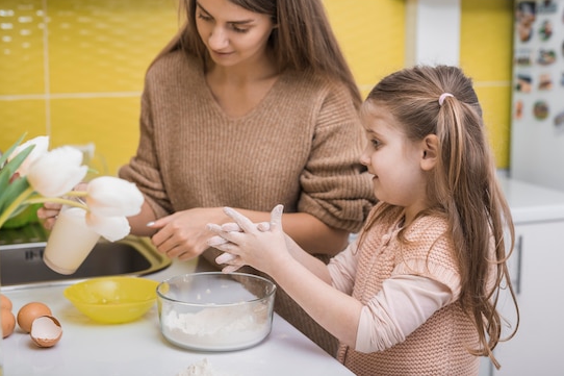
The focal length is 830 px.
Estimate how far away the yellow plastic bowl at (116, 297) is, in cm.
152.1
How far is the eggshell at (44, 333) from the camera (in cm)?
130.5
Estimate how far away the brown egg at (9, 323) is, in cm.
133.9
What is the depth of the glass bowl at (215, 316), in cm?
128.5
